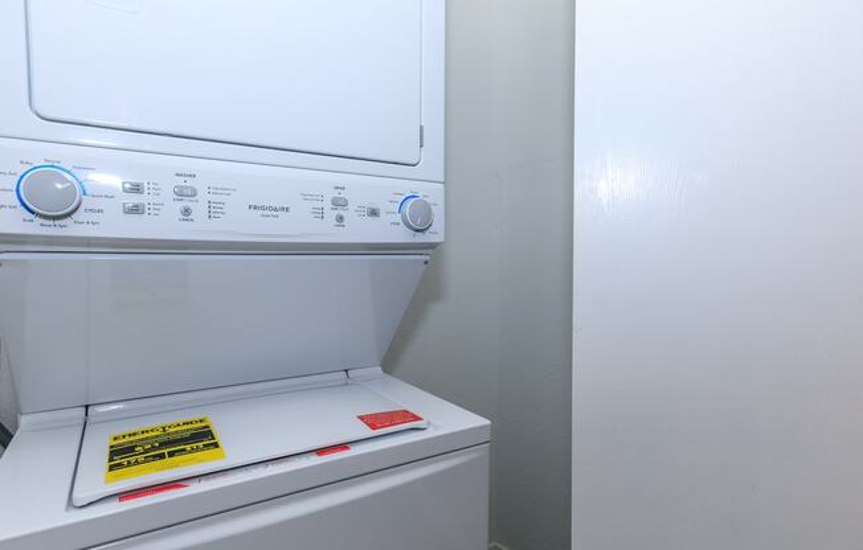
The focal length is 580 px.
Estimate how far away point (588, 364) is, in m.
1.042
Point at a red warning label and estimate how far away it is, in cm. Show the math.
Position in the image: (388, 419)
Edge pixels: (360, 419), (420, 417)
Size in pixels = √((420 − 360)² + (419 − 417)²) = 60 px
Physical size ≈ 9.8 cm
Distance from the camera = focal length × physical size / size in pixels = 580 × 9.8 / 60 = 94.7 cm
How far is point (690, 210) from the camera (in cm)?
89.1
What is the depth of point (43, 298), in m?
0.835
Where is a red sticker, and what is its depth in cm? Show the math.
Position in the image: (151, 491)
Edge pixels: (118, 499), (188, 485)
Size in pixels = √((188 − 118)² + (499 − 485)²) = 71 px
Physical size ≈ 8.8 cm
Distance from the camera = focal length × physical size / size in pixels = 580 × 8.8 / 71 = 71.9 cm
